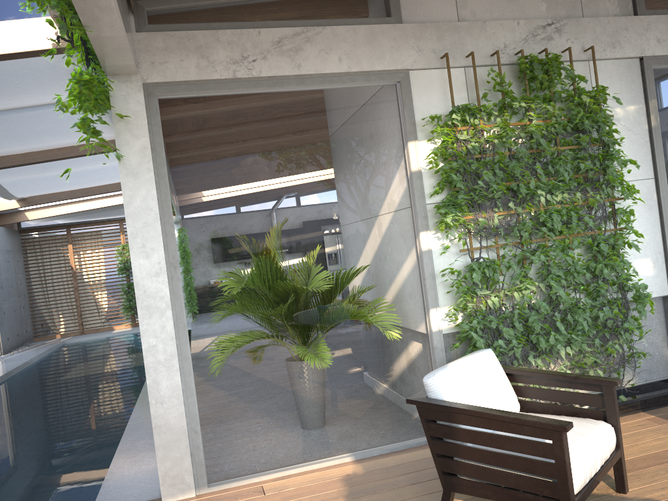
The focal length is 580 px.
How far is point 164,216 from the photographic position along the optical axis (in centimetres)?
370

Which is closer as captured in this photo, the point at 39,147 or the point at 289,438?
the point at 289,438

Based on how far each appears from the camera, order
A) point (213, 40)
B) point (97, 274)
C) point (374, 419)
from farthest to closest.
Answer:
point (97, 274) > point (374, 419) > point (213, 40)

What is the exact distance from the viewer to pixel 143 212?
366 cm

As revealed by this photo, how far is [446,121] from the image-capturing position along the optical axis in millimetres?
4030

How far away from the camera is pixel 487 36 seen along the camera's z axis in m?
4.26

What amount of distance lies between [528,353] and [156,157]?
2.90 meters

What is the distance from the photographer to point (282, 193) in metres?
3.92

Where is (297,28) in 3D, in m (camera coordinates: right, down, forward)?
(-0.25, -1.51, 3.92)

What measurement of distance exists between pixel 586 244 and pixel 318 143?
2.17 meters

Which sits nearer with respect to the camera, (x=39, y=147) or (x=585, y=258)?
(x=585, y=258)

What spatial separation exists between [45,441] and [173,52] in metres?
4.19

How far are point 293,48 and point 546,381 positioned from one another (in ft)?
8.69

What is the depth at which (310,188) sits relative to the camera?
3972mm

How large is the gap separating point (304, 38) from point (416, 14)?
87 cm

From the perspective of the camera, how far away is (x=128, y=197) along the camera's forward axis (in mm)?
3636

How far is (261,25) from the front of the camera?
12.7ft

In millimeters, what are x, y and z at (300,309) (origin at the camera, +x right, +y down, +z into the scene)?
(-228, 401, 3932)

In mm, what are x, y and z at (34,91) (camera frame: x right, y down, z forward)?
(-3038, -1613, 5876)

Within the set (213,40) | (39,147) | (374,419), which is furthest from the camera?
(39,147)

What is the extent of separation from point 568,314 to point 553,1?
2390mm

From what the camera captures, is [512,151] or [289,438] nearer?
[289,438]

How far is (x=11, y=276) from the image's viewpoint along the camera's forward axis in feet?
48.0
